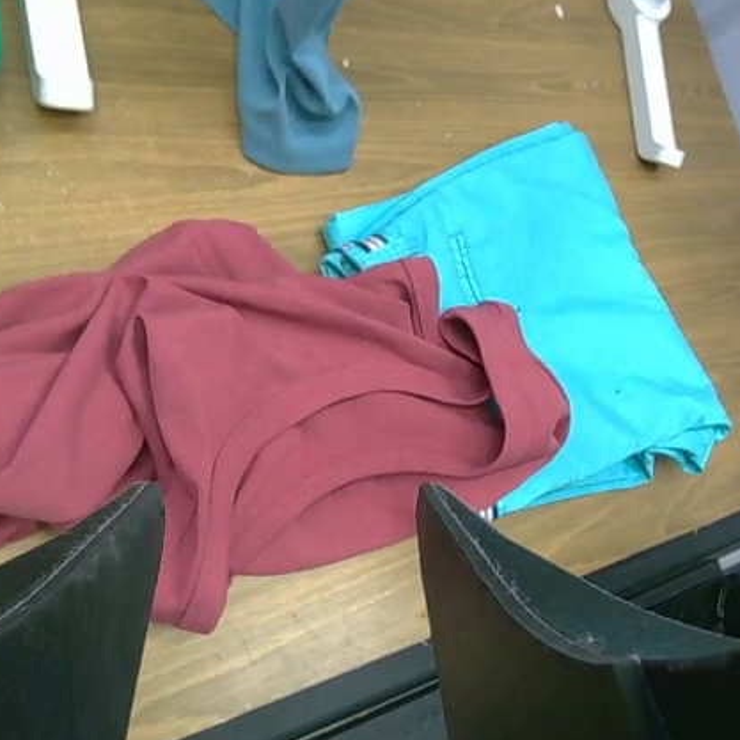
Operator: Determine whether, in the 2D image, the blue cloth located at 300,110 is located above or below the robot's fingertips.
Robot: Above.
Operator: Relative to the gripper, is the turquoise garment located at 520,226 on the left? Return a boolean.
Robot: False
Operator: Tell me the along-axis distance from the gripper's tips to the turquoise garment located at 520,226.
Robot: 353 mm.
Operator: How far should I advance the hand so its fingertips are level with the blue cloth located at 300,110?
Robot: 354 mm.
